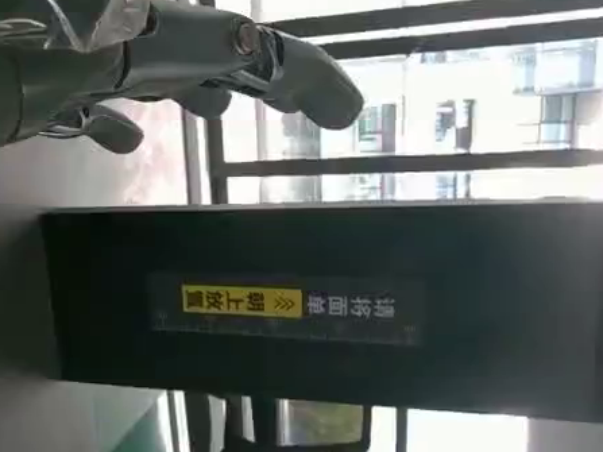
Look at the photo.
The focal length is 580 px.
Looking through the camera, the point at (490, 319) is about 41 cm away.
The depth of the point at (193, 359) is 45 cm.
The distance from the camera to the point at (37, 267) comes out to 45 cm.
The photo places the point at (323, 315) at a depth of 43 cm.
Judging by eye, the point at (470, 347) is 41 cm from the camera.
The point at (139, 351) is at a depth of 45 cm.
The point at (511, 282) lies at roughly 40 cm from the camera.
